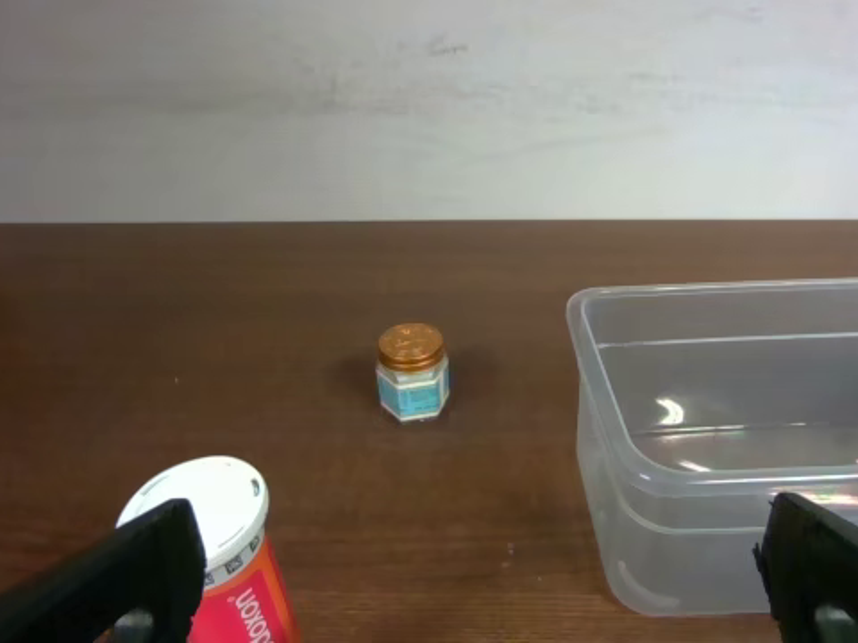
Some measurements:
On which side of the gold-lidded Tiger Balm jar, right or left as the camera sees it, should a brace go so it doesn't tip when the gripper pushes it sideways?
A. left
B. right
A.
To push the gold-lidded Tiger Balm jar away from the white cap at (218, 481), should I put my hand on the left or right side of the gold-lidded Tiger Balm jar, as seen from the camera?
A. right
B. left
B.
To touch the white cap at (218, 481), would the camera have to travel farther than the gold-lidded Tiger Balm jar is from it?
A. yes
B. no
B.
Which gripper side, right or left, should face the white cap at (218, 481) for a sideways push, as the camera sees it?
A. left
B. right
A.
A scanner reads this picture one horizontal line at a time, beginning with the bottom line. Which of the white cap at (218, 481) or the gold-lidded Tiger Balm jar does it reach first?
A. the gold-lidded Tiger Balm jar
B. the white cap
B.
